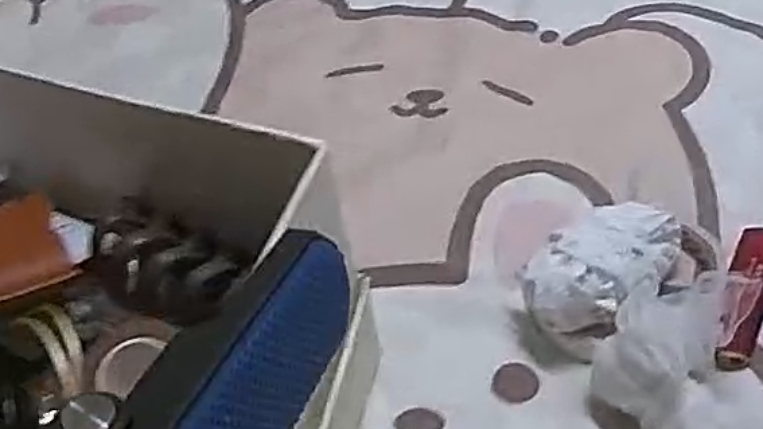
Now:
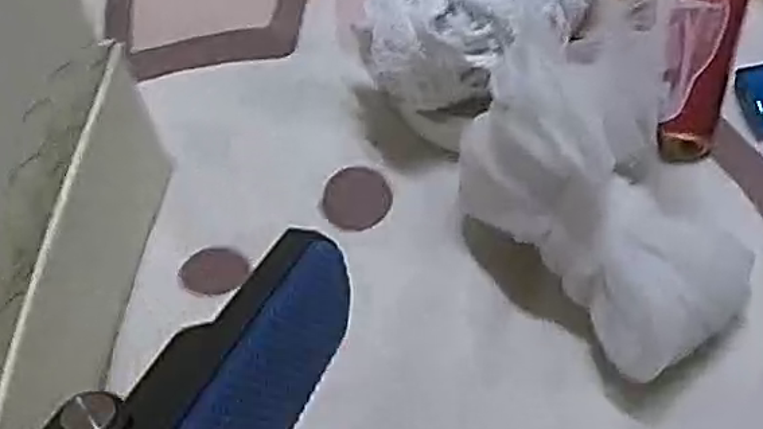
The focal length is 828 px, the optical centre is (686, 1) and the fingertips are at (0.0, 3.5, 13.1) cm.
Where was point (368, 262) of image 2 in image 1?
[524, 422]
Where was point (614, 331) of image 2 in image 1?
out of view
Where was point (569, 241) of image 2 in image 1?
[659, 415]
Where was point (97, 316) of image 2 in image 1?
out of view
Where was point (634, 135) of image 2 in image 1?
[701, 353]
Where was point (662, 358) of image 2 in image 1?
out of view
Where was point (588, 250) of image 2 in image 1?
[671, 420]
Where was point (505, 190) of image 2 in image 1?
[623, 384]
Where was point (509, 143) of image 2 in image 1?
[626, 357]
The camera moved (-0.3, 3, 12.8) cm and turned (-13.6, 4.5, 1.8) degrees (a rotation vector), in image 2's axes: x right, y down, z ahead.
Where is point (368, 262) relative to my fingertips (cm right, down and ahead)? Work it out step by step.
In image 1: (524, 422)
Lens distortion: too large to triangulate
Depth by eye ≈ 19.0 cm
Right of the camera ≈ -8.0 cm
Down from the camera ≈ 6.6 cm
Offset = (right, down, depth) - fingertips = (-8.0, 6.6, 19.0) - (0.0, 3.5, 13.1) = (-8.0, 3.1, 5.9) cm
Would closing now pinch that exact spot? no
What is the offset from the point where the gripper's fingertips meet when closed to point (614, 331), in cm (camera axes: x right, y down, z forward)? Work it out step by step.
In image 1: out of view, so can't triangulate
Depth by eye ≈ 16.5 cm
Right of the camera ≈ -1.5 cm
Down from the camera ≈ 7.0 cm
Offset = (right, down, depth) - fingertips = (-1.5, 7.0, 16.5) - (0.0, 3.5, 13.1) = (-1.5, 3.5, 3.4) cm
Would closing now pinch that exact spot? no
